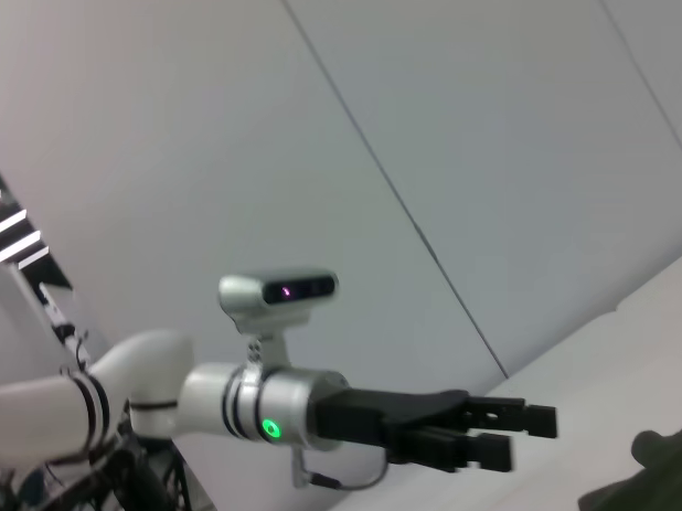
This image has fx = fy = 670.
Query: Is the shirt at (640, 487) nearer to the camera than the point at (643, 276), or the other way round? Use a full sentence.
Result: Of the point at (643, 276) and the shirt at (640, 487), the one in front from the camera's view is the shirt at (640, 487).
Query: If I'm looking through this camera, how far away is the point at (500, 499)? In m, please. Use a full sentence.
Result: From the viewpoint of this photo, the point at (500, 499) is 0.611m away.
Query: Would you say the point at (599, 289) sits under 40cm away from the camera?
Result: no
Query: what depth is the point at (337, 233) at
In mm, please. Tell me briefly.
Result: The camera is separated from the point at (337, 233) by 875mm.
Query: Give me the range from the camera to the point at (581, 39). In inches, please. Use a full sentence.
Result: Relative to the camera, the point at (581, 39) sits at a depth of 36.4in.
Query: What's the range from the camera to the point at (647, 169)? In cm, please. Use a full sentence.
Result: From where the picture was taken, the point at (647, 169) is about 94.8cm away.
